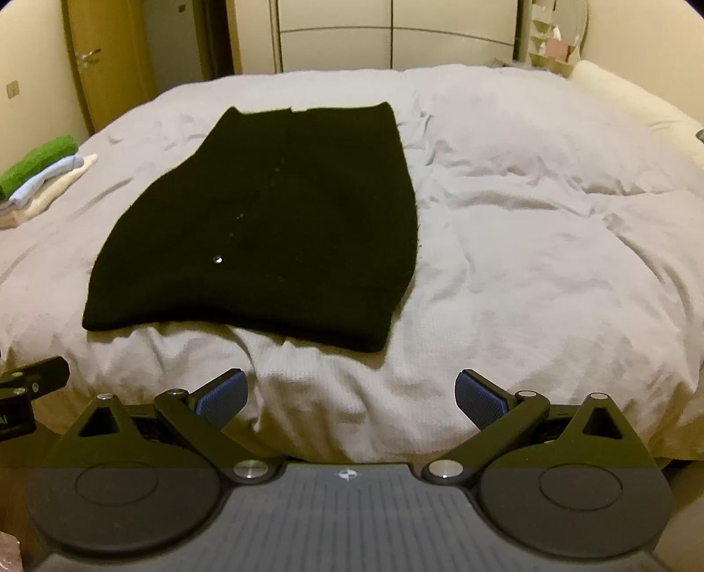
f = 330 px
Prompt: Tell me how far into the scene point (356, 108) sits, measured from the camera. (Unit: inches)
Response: approximately 27.1in

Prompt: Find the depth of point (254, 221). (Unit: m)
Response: approximately 0.339m

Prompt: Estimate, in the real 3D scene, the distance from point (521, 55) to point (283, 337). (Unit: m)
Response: approximately 2.404m

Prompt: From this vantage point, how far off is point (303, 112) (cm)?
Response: approximately 67.2cm

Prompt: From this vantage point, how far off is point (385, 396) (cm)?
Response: approximately 23.8cm

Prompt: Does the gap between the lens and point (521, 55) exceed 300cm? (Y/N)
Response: N

